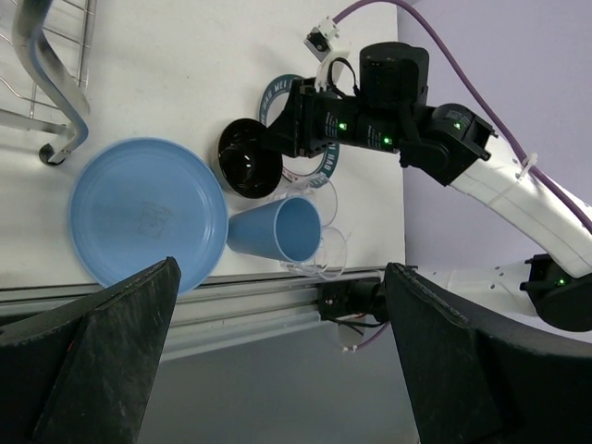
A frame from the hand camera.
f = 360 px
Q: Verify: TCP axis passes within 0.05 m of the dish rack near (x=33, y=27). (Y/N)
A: N.
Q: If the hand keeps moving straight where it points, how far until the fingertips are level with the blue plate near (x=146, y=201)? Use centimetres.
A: 22.8 cm.
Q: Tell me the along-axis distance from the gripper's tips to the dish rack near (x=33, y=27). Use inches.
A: 3.5 in.
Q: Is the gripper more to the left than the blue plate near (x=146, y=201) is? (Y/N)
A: N.
